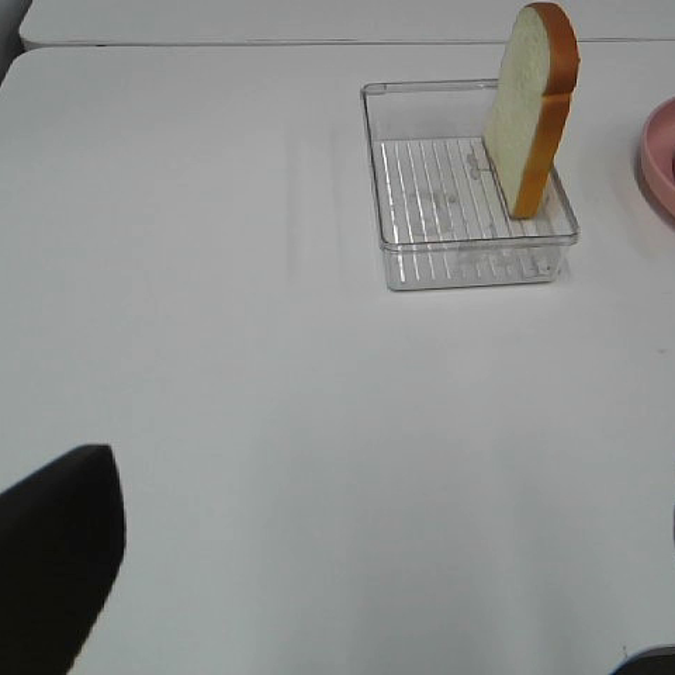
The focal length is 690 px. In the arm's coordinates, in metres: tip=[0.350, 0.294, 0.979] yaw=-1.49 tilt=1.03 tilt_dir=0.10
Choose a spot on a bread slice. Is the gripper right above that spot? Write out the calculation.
Bread slice: pixel (537, 73)
Where the gripper would land: below the image
Gap right in the image ≈ 0.091 m
Gap up in the image ≈ 0.359 m
Image right, in the arm's axes = (cos(yaw), sin(yaw)) = (cos(-1.49), sin(-1.49)) = (0.081, -0.997)
Image up, in the arm's axes = (-sin(yaw), cos(yaw)) = (0.997, 0.081)
Move = gap right · image right + gap up · image up = 0.091 · (0.081, -0.997) + 0.359 · (0.997, 0.081) = (0.365, -0.062) m
New position = tip + move = (0.350, 0.294) + (0.365, -0.062) = (0.715, 0.232) m
Distance to move = √(0.365² + (-0.062)²) = 0.370 m
Lined up (within 0.02 m)? 0.370 ≥ 0.02, so no
